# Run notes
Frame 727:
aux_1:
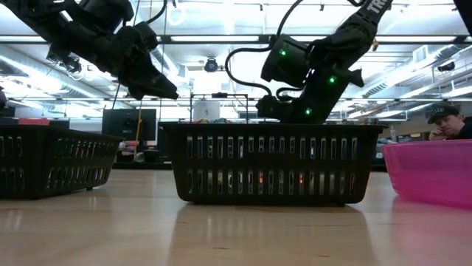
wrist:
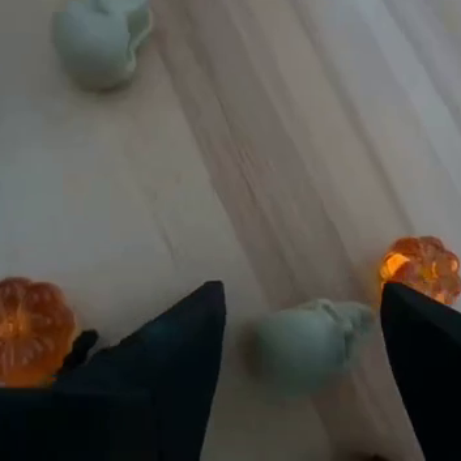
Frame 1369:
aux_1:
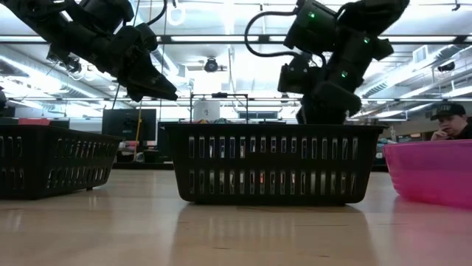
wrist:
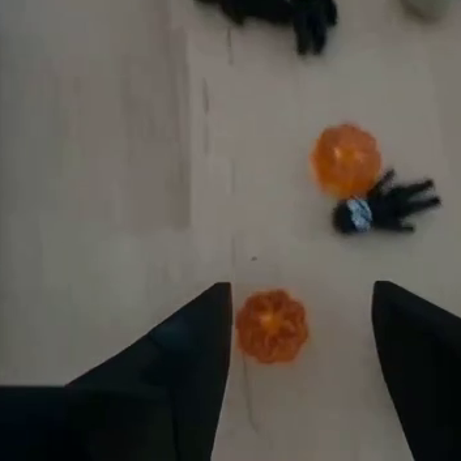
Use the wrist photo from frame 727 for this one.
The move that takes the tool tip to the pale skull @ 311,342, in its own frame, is 1 millimetre to the right, 0 millimetres down and 18 millimetres back.
